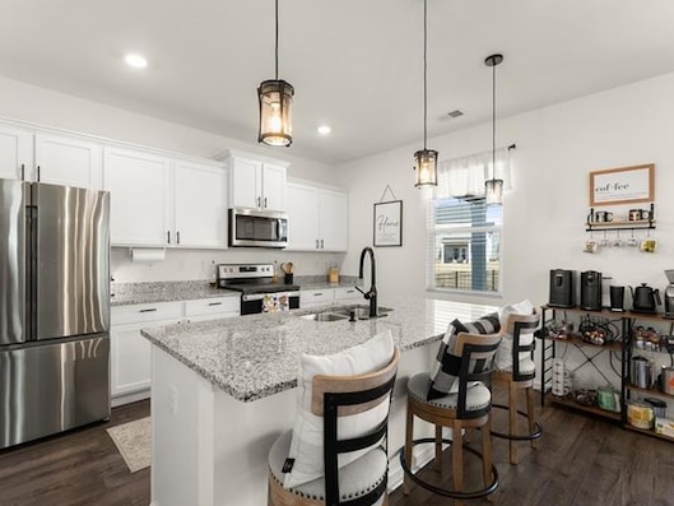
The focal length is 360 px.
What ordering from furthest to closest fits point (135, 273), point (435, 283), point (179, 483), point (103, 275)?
point (435, 283), point (135, 273), point (103, 275), point (179, 483)

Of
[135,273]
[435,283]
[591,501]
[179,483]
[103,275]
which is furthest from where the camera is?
[435,283]

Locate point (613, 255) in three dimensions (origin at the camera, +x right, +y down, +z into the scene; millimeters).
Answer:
(2415, 20, 3218)

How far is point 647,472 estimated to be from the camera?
230 cm

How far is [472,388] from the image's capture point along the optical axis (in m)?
1.93

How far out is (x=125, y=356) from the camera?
10.0 ft

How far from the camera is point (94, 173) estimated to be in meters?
3.14

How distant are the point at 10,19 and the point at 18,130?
935 millimetres

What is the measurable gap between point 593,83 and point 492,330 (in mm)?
2595

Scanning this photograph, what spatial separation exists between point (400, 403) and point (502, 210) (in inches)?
103

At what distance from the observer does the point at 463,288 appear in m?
4.29

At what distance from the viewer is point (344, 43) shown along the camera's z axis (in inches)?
96.5

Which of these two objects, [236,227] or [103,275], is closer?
[103,275]

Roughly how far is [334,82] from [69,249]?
2465mm

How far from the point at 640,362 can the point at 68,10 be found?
4.69 m

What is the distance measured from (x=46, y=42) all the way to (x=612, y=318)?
4728 mm

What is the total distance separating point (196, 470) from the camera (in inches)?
54.6

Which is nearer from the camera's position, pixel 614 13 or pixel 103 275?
pixel 614 13

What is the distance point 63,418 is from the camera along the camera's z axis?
8.41 ft

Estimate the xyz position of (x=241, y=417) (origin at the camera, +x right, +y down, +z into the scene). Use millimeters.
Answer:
(-370, 632, 1376)

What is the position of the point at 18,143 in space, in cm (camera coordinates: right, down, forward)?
(-256, -88, 276)

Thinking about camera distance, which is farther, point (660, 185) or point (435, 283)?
point (435, 283)

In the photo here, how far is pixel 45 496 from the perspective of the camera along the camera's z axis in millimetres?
1944
